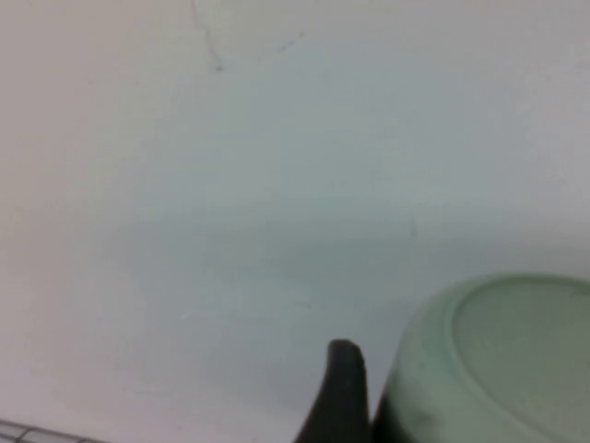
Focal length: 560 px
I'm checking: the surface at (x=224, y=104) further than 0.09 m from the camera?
yes

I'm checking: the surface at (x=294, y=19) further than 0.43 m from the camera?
no

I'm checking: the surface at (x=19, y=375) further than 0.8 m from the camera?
no

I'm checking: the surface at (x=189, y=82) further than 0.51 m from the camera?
no

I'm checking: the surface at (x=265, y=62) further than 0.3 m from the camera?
no

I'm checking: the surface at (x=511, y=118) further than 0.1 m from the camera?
yes

